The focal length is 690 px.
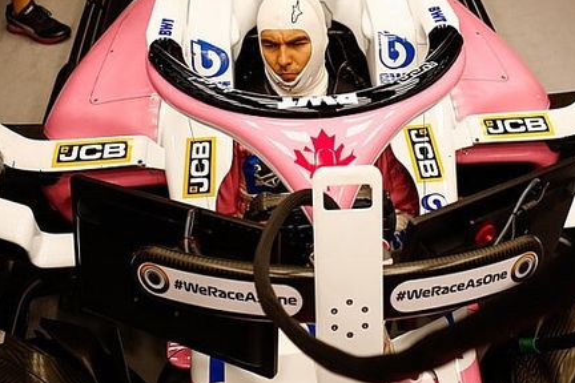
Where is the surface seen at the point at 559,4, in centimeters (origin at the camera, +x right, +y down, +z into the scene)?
(148, -102, 367)

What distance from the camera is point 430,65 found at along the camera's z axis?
1421 millimetres

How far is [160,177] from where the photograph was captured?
6.81ft

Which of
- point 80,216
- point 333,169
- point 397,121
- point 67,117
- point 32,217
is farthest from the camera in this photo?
point 67,117

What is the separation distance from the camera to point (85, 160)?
74.8 inches

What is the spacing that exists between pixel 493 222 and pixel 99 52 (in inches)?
61.4

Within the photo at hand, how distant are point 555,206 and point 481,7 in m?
2.41

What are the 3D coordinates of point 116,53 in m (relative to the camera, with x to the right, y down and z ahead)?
(-0.57, -0.47, 2.27)

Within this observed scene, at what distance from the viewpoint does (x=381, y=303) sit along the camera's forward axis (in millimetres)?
1091

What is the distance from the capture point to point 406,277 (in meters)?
1.09

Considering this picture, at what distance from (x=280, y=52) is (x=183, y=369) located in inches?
33.5

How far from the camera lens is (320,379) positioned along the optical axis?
1233mm

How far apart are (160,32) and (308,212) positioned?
76 cm

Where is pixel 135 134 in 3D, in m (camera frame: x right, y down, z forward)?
(-0.46, -0.17, 2.07)

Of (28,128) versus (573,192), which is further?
(28,128)

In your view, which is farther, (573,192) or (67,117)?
(67,117)

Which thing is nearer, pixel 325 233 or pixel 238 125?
pixel 325 233

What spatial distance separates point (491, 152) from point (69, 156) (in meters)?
1.24

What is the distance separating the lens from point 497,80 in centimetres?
223

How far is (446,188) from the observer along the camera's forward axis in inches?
72.5

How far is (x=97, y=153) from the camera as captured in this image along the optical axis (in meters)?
1.91

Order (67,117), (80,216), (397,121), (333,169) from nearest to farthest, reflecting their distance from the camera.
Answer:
(333,169)
(80,216)
(397,121)
(67,117)

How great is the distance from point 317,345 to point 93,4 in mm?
3265
